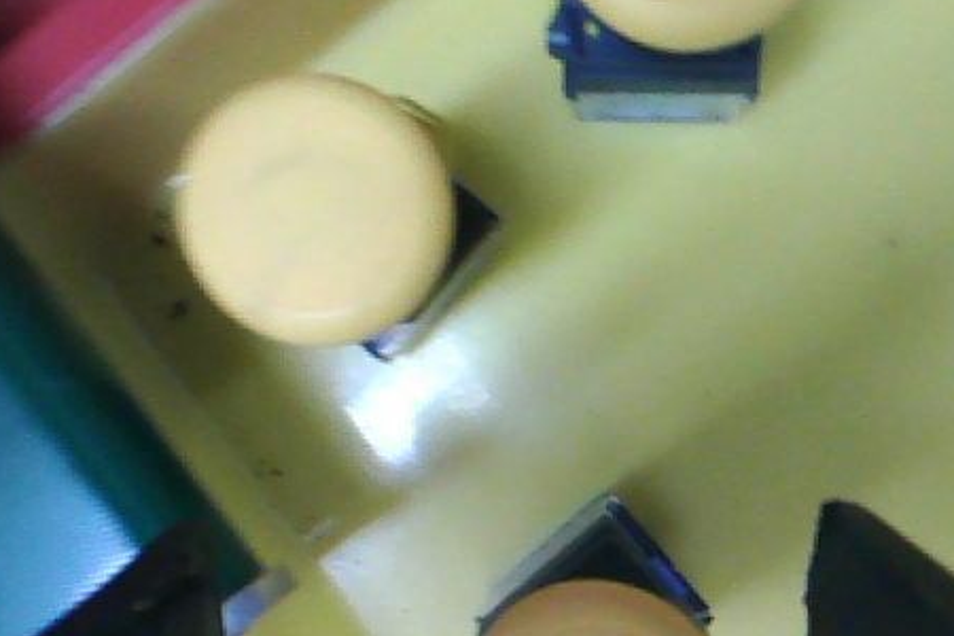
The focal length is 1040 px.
Looking through the camera, the yellow button seen at <314, 200> is about 6 in away.
